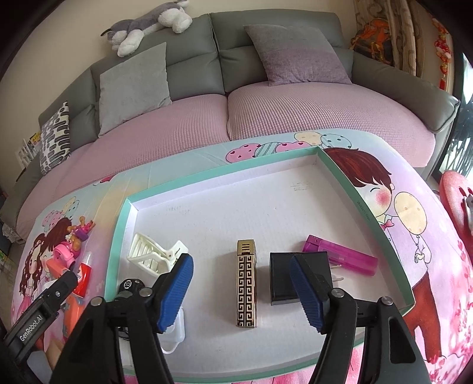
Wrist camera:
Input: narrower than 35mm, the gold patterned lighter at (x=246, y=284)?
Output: yes
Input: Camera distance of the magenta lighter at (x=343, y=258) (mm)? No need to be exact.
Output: Estimated at 147mm.
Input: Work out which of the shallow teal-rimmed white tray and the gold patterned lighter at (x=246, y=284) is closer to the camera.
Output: the gold patterned lighter
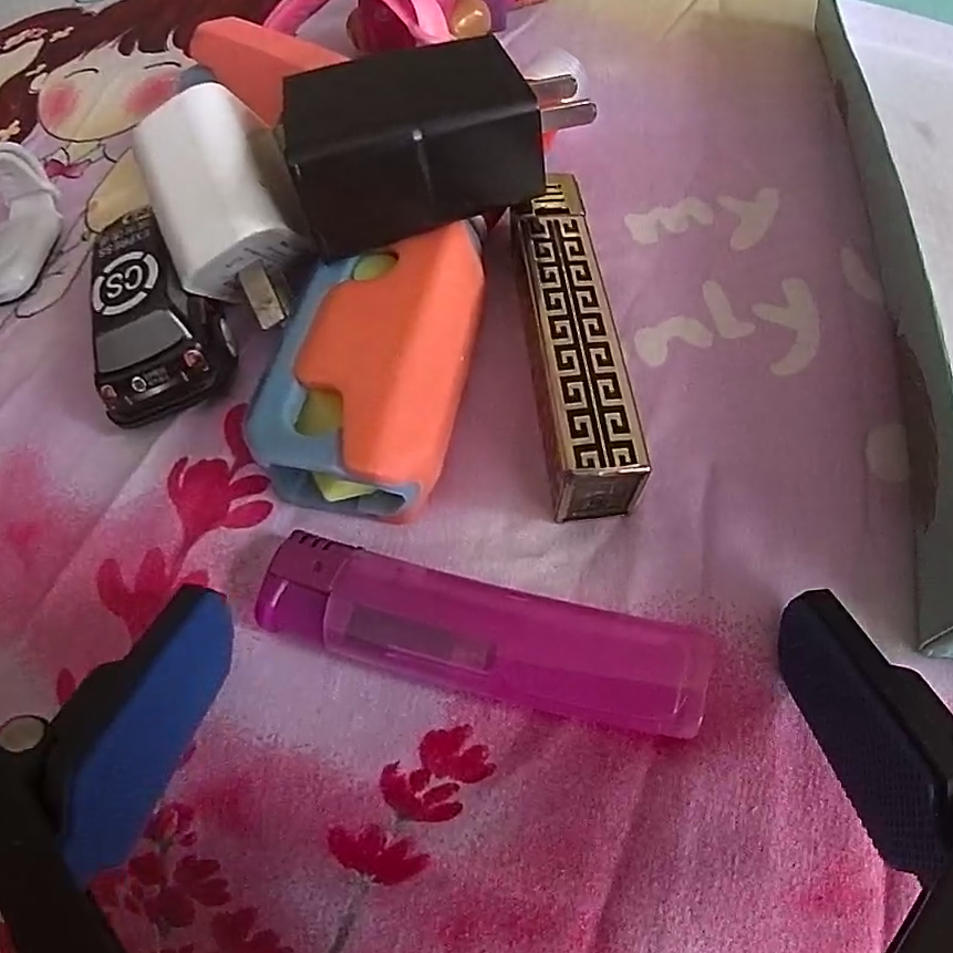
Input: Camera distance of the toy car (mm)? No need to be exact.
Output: Estimated at 130mm.
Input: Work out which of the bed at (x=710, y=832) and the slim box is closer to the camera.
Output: the bed
